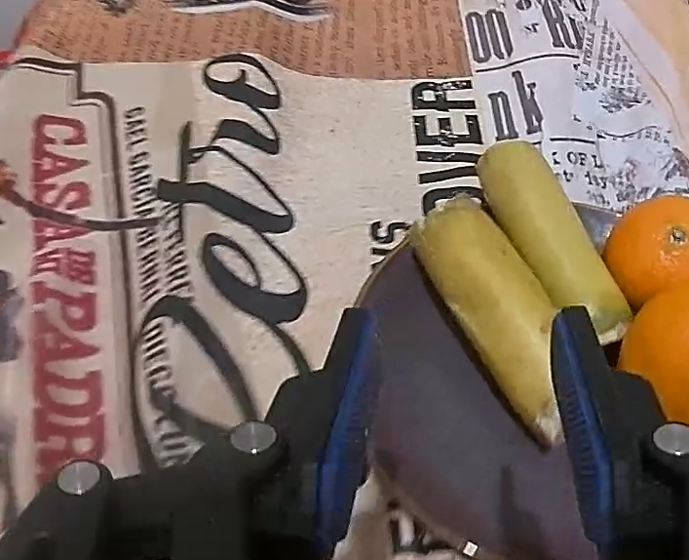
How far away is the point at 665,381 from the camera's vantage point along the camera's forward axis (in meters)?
0.19

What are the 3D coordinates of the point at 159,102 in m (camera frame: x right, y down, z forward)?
(-0.123, -0.107, 0.363)

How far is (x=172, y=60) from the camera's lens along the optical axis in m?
0.38

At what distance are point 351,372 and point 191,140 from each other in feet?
0.90

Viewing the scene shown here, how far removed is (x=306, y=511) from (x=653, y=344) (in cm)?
17.0

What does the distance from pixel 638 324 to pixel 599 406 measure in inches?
5.73

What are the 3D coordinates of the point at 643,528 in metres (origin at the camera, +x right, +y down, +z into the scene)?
(0.035, 0.033, 0.064)

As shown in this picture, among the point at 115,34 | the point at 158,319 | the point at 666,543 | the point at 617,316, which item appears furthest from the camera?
the point at 115,34

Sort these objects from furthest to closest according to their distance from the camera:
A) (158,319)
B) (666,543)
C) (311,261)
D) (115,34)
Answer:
(115,34)
(311,261)
(158,319)
(666,543)

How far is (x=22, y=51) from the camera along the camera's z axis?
35.6cm

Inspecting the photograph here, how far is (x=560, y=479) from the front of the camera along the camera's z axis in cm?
22.3

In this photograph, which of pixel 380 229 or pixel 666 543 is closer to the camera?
pixel 666 543

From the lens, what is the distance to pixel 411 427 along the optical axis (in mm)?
234

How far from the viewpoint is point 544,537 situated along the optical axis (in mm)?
202

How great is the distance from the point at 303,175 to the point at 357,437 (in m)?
0.26

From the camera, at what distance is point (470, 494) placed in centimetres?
21.7

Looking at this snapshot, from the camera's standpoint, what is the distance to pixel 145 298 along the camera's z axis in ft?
0.95

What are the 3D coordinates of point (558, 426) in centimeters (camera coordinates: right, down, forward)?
(7.9, 5.8, 21.5)

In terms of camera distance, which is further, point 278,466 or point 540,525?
point 540,525

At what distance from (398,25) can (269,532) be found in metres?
0.41

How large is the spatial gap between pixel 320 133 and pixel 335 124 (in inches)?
0.48

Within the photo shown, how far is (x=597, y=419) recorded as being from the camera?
0.08m

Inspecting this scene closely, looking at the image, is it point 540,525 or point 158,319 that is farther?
point 158,319
